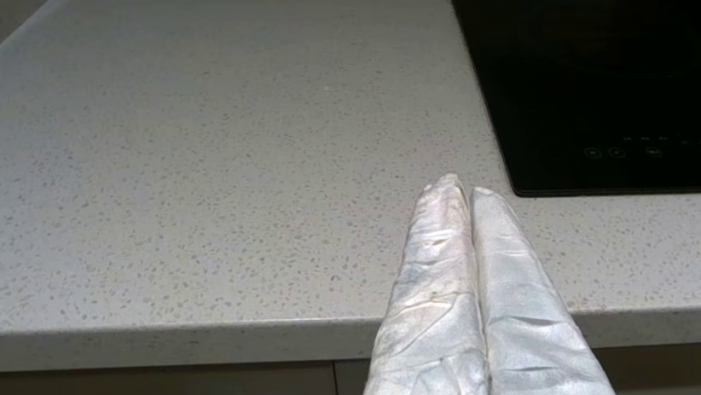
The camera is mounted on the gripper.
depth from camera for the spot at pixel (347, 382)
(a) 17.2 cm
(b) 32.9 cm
b

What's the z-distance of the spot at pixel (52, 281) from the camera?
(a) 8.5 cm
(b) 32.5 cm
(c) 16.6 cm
b

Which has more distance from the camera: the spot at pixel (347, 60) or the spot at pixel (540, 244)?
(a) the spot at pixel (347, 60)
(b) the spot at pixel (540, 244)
a

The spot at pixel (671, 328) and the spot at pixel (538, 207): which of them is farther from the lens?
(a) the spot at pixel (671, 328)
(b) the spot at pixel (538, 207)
b

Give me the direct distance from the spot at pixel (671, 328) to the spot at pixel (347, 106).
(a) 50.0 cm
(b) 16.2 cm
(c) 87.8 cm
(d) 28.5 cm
d

